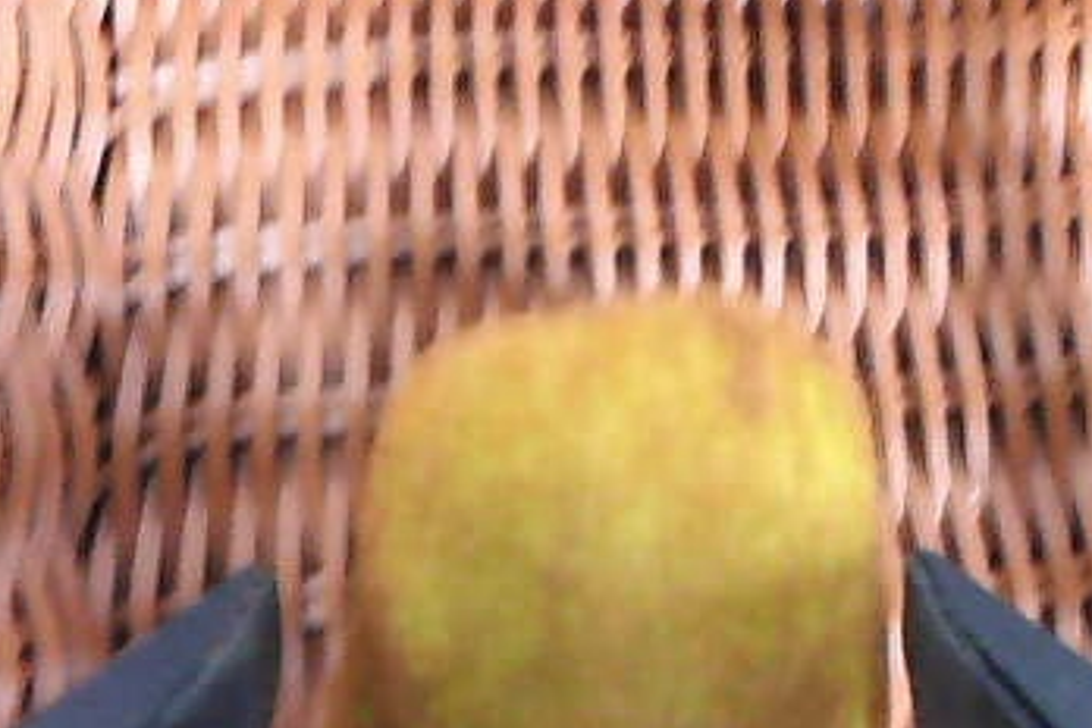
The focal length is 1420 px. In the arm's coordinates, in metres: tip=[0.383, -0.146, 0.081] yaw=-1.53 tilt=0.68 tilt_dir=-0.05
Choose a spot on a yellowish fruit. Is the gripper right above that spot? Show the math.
Yellowish fruit: pixel (622, 663)
Spot straight below the gripper: (609, 601)
Offset right in the picture: about 0.001 m
Offset up in the picture: about -0.006 m
Picture right, in the arm's axes = (cos(yaw), sin(yaw)) = (cos(-1.53), sin(-1.53)) = (0.041, -0.999)
Picture up, in the arm's axes = (-sin(yaw), cos(yaw)) = (0.999, 0.041)
Move = offset right * picture right + offset up * picture up = 0.001 * (0.041, -0.999) + (-0.006) * (0.999, 0.041) = (-0.006, -0.001) m
Target = tip + move = (0.383, -0.146) + (-0.006, -0.001) = (0.377, -0.147) m
Distance to move = sqrt((-0.006)^2 + (-0.001)^2) = 0.006 m
Lined up (within 0.02 m)? 0.006 < 0.02, so yes
